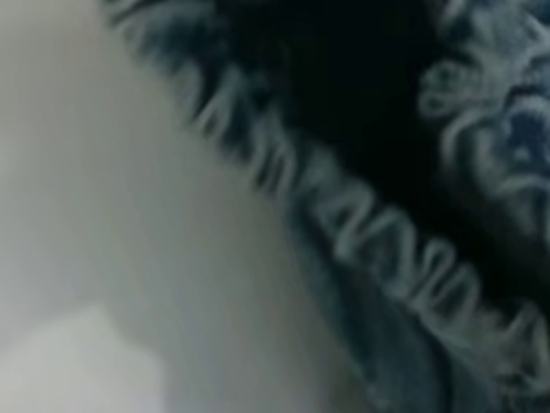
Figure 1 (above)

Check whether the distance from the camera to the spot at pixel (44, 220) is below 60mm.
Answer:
no
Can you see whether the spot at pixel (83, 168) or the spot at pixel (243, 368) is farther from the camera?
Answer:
the spot at pixel (243, 368)
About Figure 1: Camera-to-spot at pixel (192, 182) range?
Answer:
162mm
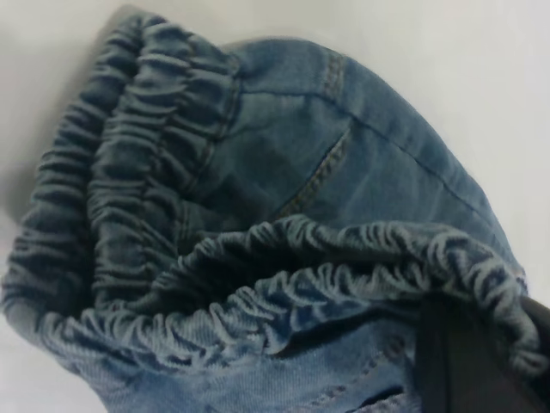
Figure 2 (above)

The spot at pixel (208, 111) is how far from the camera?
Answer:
181mm
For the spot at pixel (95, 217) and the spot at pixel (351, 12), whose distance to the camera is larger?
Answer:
the spot at pixel (351, 12)
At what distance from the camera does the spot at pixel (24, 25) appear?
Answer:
148mm
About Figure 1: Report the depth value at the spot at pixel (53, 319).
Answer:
152mm
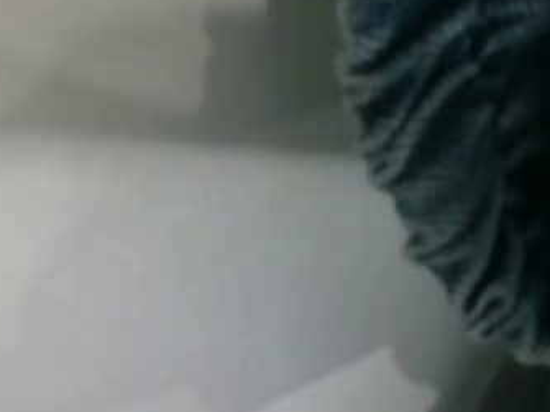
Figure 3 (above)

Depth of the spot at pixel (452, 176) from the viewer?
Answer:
109mm
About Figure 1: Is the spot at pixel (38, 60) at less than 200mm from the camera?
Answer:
yes
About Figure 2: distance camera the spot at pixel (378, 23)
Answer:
234mm
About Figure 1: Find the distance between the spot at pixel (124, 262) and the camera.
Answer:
158mm
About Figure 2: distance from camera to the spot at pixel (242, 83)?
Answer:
190mm
